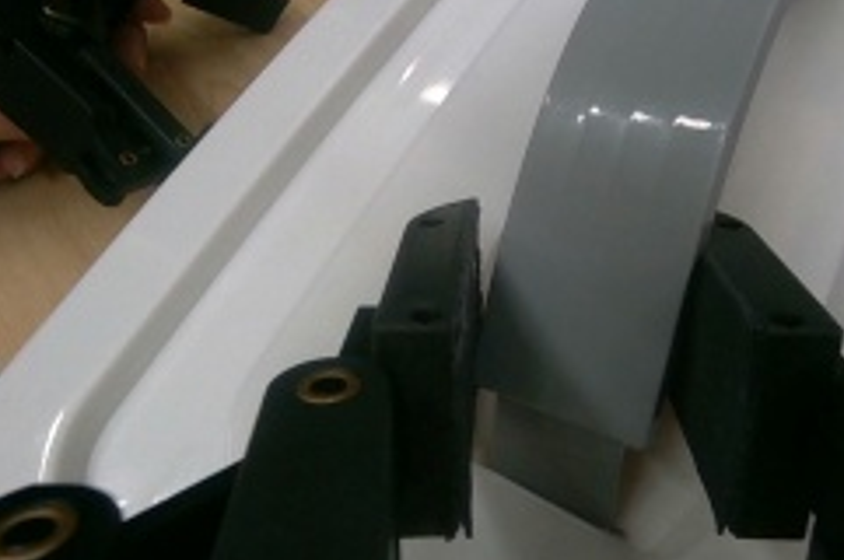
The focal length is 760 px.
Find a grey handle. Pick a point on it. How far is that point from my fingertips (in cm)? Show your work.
Where the fingertips would meet: pixel (556, 278), depth ≈ 11.2 cm
Grey handle: pixel (674, 61), depth ≈ 9.1 cm
Forward = object depth - fingertip depth = 9.1 - 11.2 = -2.1 cm
Right of the fingertips ≈ 1.2 cm
Down from the fingertips ≈ -2.7 cm
Straight-line distance = √(forward² + right² + down²) = √((-2.1)² + 1.2² + (-2.7)²) = 3.6 cm
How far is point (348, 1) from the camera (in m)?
0.184
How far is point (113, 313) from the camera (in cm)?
14.7
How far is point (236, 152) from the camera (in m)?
0.165
